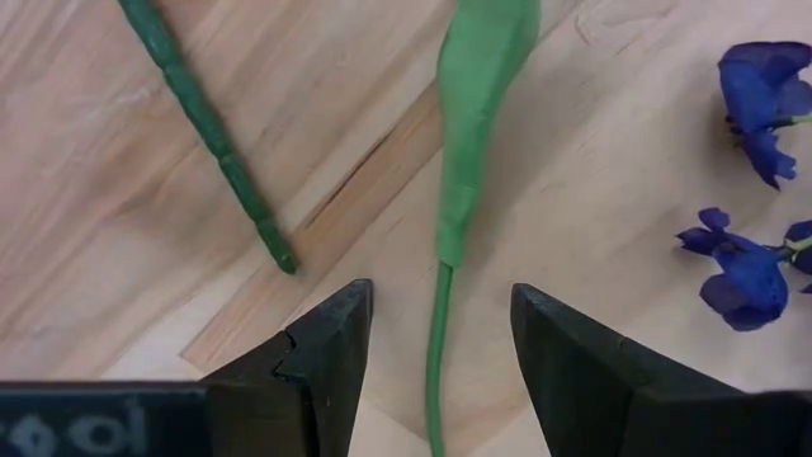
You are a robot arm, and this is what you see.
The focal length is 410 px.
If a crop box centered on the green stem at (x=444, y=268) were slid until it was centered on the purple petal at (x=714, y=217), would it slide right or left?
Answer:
Right
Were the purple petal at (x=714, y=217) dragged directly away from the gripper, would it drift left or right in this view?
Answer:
Right
